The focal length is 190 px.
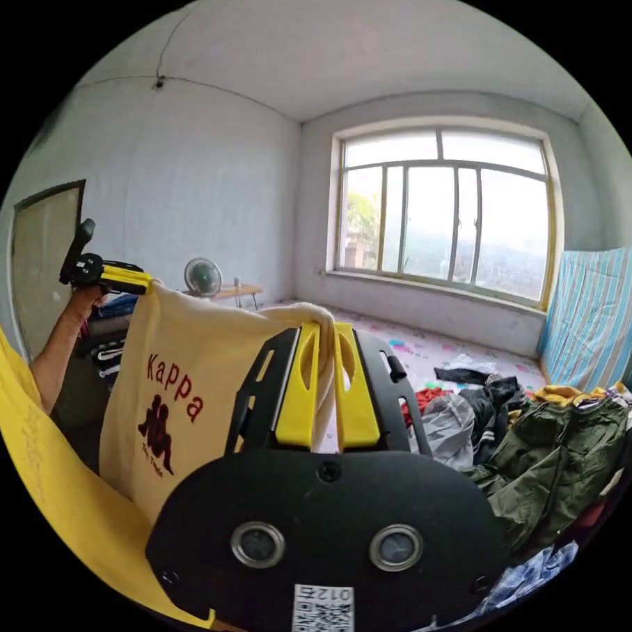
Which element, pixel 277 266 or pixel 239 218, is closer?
pixel 239 218

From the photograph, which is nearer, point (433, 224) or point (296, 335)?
point (296, 335)

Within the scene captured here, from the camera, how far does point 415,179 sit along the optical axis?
5.145 feet

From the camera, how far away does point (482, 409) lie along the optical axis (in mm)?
543

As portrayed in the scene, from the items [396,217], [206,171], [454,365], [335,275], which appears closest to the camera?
[454,365]

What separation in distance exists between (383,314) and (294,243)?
149.9 centimetres

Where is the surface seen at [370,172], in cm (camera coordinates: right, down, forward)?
(61.0, -164.6, 183.1)

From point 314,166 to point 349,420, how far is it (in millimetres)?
2763

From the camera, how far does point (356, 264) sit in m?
2.283

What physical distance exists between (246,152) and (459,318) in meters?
2.780

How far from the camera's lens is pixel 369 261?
7.100ft

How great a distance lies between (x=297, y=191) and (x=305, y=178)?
7.82 inches

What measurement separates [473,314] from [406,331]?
0.679 metres

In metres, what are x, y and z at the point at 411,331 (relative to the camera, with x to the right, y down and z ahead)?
(0.917, 0.148, 1.731)

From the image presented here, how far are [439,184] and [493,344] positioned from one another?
1653 mm

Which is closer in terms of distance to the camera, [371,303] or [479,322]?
[479,322]

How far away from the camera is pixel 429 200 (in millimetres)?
1560

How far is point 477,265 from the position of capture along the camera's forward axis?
1441 millimetres

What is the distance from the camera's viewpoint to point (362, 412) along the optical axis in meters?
0.065

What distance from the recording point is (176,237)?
1402 mm

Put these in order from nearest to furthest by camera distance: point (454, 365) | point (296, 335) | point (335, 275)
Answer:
point (296, 335)
point (454, 365)
point (335, 275)

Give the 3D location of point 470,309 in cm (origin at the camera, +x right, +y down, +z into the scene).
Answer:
(142.2, -6.6, 145.4)

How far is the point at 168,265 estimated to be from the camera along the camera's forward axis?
1.416 metres
